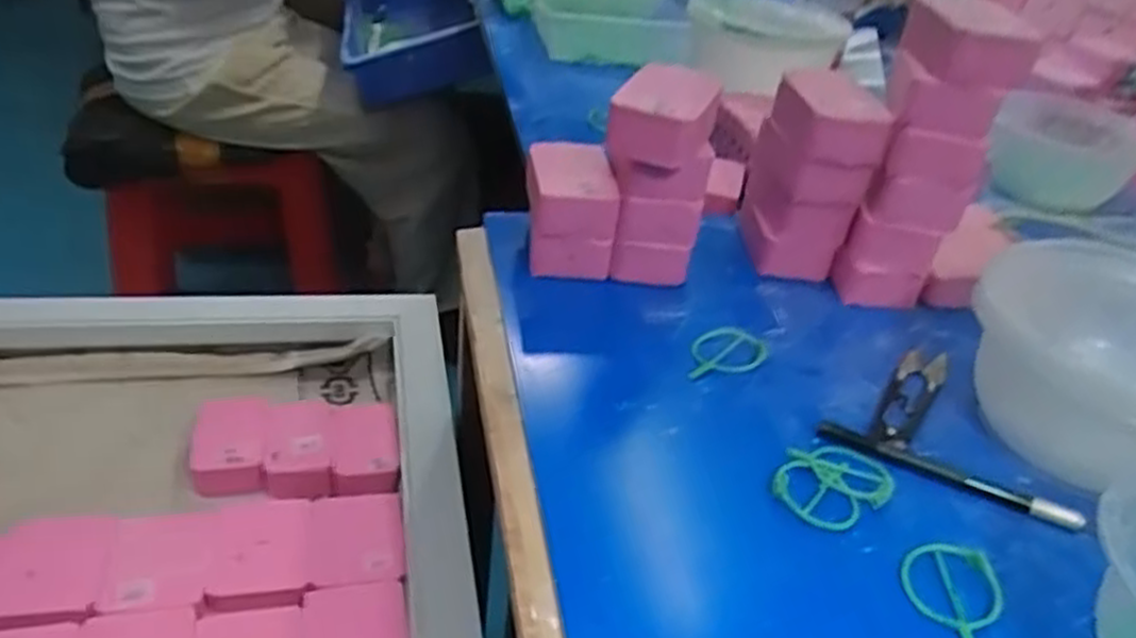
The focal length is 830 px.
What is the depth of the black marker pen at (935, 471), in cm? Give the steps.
Opposite edges: (817, 424), (1087, 525)
True size parallel to the image plane: about 13.0 cm
Size in the image = sqrt((1087 - 817)^2 + (525 - 424)^2) = 288 px
Depth = focal length * true size / size in the image = 830 * 13.0 / 288 = 37.5 cm
